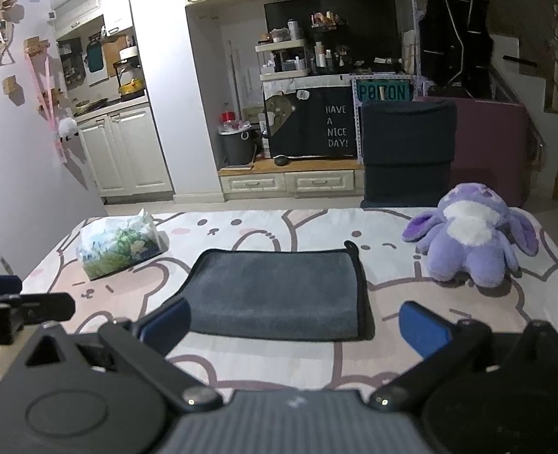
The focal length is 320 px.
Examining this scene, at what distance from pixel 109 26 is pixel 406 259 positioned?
2600 millimetres

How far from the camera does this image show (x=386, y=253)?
0.549 m

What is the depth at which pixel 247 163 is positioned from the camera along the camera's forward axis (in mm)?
2406

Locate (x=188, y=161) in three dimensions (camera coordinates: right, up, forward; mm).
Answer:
(-700, 502, 2405)

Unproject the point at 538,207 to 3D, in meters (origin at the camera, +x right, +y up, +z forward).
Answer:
(1.885, 0.141, 1.800)

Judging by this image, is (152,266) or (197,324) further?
(152,266)

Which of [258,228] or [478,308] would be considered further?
[258,228]

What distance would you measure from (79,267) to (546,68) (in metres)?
2.627

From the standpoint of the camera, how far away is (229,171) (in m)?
2.391

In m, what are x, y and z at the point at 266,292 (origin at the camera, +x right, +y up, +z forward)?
(-0.020, -0.102, 0.499)

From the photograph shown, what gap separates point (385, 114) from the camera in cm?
111.0

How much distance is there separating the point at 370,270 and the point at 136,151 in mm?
2457

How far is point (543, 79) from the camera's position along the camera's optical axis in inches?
56.40

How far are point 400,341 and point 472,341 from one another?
358mm

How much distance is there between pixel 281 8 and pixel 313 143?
42.30 inches

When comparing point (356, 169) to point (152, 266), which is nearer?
point (152, 266)

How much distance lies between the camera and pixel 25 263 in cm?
90.0

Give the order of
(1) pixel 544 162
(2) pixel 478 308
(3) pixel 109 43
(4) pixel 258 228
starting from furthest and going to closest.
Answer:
(3) pixel 109 43
(1) pixel 544 162
(4) pixel 258 228
(2) pixel 478 308

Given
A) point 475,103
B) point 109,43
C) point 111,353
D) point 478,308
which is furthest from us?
point 109,43

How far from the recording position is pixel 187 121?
2.213 metres

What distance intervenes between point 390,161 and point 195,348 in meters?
1.053

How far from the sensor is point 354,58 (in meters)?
2.042

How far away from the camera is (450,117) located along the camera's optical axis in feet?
3.531
